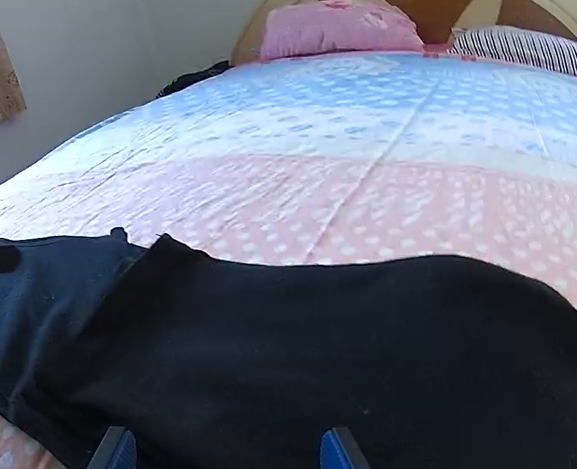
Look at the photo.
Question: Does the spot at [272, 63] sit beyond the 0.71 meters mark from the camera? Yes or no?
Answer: yes

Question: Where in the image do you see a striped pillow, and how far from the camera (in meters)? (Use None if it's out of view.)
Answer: [527, 50], 1.20 meters

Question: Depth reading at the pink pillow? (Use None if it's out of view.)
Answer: 1.37 meters

